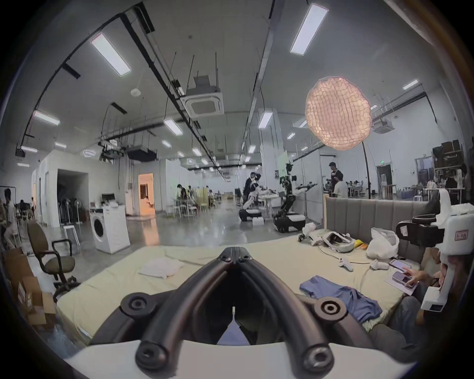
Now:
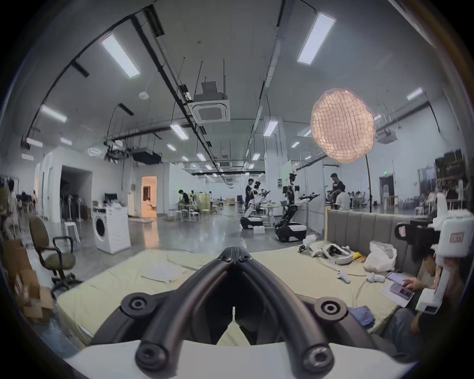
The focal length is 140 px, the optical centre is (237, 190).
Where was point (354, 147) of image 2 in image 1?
[351, 135]
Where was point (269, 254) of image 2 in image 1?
[269, 245]
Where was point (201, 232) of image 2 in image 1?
[200, 226]
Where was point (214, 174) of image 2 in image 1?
[211, 168]
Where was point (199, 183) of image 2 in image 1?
[196, 179]
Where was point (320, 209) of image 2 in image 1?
[318, 198]
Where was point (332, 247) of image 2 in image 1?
[332, 235]
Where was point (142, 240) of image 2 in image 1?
[141, 238]
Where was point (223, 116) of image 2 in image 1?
[217, 109]
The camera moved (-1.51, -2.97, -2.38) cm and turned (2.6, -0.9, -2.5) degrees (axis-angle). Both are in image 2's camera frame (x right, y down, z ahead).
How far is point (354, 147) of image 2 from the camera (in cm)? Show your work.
In image 1: (351, 135)
Lens distortion: too large to triangulate
Depth ≈ 111.9 cm
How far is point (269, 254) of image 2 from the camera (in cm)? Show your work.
In image 1: (269, 245)
Lens distortion: too large to triangulate
Depth ≈ 117.6 cm
